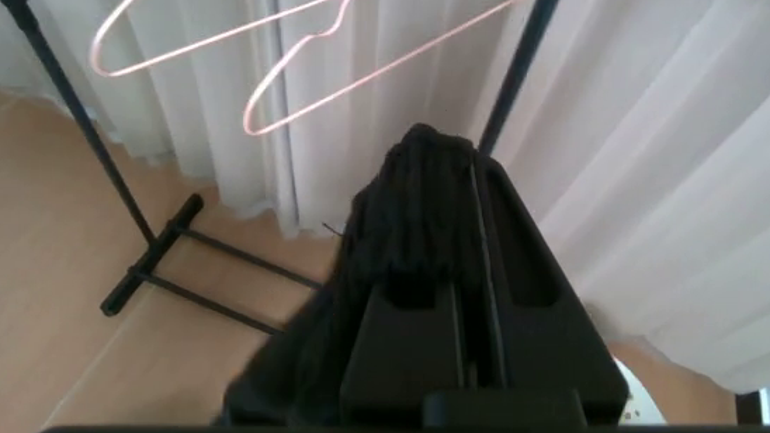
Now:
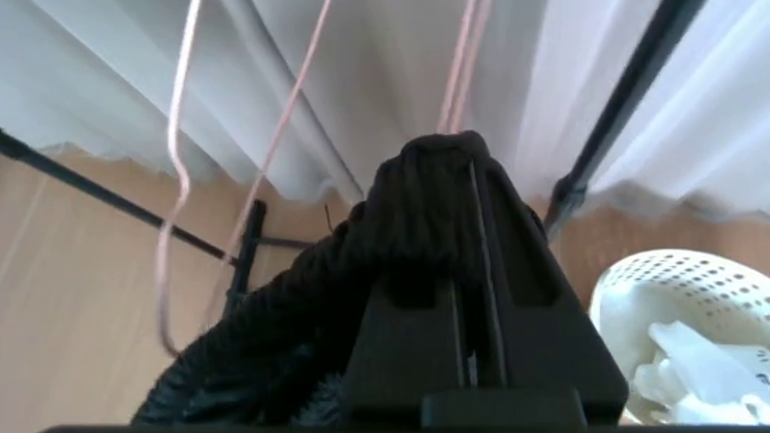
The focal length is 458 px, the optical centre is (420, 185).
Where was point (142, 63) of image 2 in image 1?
[162, 19]
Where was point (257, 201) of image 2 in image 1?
[197, 195]
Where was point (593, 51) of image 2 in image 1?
[530, 129]
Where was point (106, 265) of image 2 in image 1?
[14, 207]
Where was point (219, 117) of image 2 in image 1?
[206, 89]
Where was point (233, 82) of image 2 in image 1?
[233, 63]
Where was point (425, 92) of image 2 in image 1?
[390, 120]
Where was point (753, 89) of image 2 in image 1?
[641, 193]
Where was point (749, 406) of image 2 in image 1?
out of view
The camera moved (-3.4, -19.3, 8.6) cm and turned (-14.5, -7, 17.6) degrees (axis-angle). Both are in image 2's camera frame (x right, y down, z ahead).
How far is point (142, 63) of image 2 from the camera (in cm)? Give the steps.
In image 1: (162, 19)
Lens distortion: small
With the camera's turn undone = (162, 19) rotated by (14.5, 7, -17.6) degrees = (152, -23)
Parallax in y = -23 - 63 = -86 px
Pixels from centre = -23 - 185 = -208 px
Depth = (focal length × move down - pixels from centre × move ahead) / parallax = (458 × (-19.3) - (-208) × 8.6) / (-86) = (-8839.4 - (-1788.8)) / (-86) = -7050.6 / (-86) = 82.0 cm
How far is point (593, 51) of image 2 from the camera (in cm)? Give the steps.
In image 1: (530, 129)
Lens distortion: small
With the camera's turn undone = (530, 129) rotated by (14.5, 7, -17.6) degrees = (558, -43)
Parallax in y = -43 - 51 = -94 px
Pixels from centre = -43 - 185 = -228 px
Depth = (focal length × move down - pixels from centre × move ahead) / parallax = (458 × (-19.3) - (-228) × 8.6) / (-94) = (-8839.4 - (-1960.8)) / (-94) = -6878.6 / (-94) = 73.2 cm
